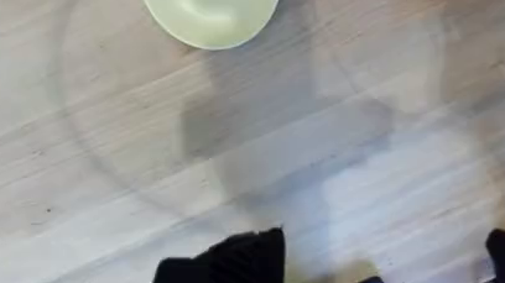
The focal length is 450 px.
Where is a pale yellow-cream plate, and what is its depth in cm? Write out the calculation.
Location: (211, 4)
Opposite edges: (151, 15), (272, 15)
Apparent size = 272 - 151 = 121 px
True size ~ 10.0 cm
Depth = focal length * true size / apparent size = 450 * 10.0 / 121 = 37.2 cm
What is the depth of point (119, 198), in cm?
42.6
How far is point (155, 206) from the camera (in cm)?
43.4
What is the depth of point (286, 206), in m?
0.455
